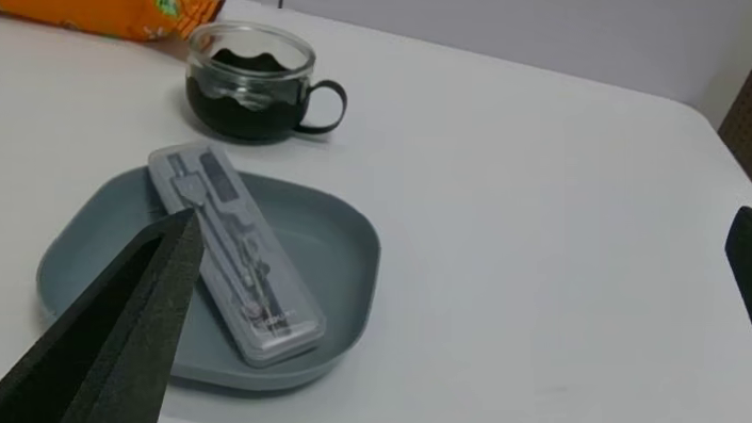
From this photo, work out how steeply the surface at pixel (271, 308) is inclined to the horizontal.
11 deg
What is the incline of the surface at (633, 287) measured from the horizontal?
0 deg
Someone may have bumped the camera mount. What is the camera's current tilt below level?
33 deg
